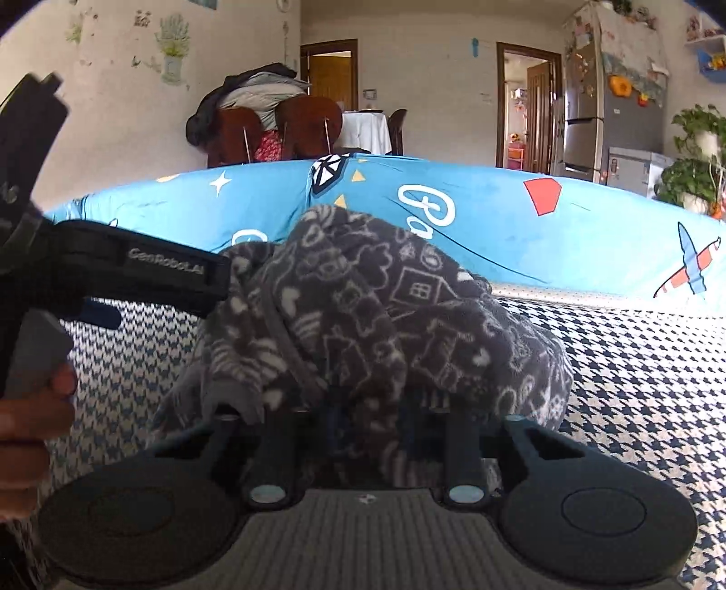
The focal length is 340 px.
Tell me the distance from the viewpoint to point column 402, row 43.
About 3053 millimeters.

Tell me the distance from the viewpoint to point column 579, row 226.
About 406 millimeters.

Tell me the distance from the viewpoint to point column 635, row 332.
About 334 millimeters.

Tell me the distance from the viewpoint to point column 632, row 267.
About 392 millimeters.

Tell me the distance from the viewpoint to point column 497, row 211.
About 431 millimeters.

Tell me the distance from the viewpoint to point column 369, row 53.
About 3189 millimeters.

